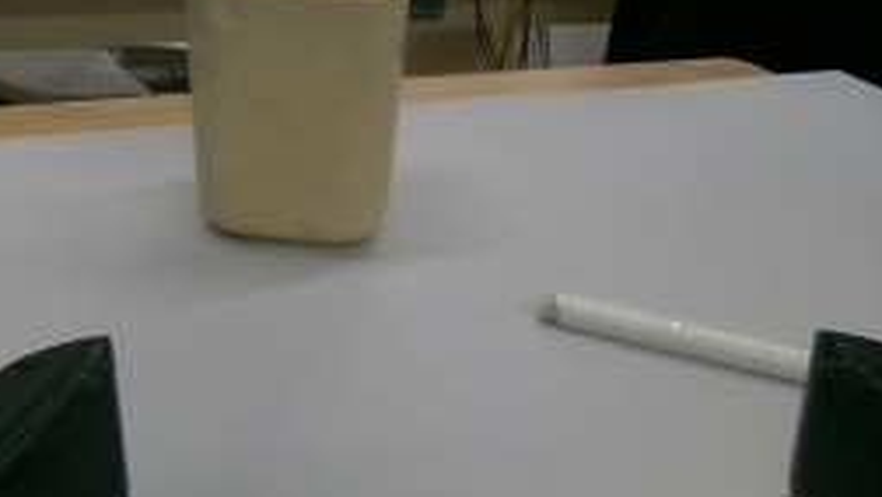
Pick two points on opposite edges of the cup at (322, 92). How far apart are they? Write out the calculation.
Real span ≈ 7.9 cm
Endpoints: (191, 80), (396, 99)
Span in pixels = sqrt((396 - 191)^2 + (99 - 80)^2) = 206 px
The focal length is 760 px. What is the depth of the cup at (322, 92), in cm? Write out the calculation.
Depth = focal length * real span / span in pixels = 760 * 7.9 / 206 = 29.1 cm
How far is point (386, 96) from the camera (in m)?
0.297
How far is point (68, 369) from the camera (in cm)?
8.3
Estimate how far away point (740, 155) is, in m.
0.474
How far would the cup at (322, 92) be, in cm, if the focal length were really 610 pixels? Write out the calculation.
Depth = focal length * real span / span in pixels = 610 * 7.9 / 206 = 23.4 cm
